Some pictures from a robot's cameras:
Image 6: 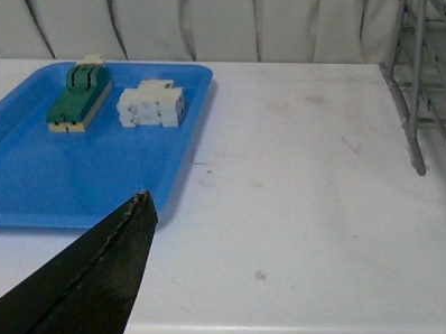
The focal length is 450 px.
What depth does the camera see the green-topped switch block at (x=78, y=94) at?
It's about 60.1 cm away.

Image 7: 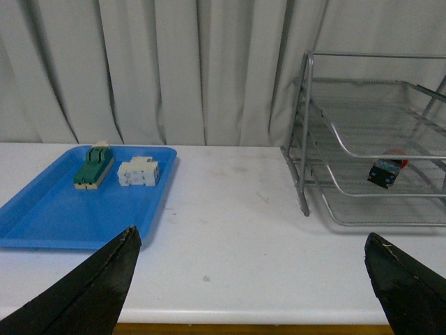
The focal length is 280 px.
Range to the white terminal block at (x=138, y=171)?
It's about 57.6 cm away.

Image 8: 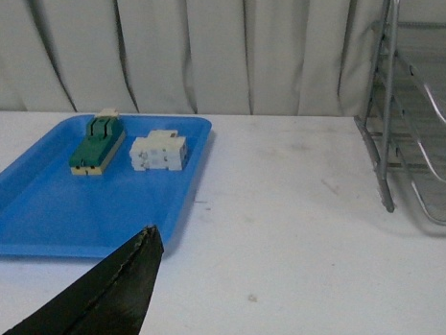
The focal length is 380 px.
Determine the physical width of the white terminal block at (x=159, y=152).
Just about 8.4 cm.

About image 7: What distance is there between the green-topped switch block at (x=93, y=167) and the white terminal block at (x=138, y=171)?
~10.4 cm

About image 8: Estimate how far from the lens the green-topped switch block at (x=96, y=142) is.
Around 60.1 cm.

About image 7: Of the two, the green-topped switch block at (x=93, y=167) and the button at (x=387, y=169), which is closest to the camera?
The button is nearer the lens.

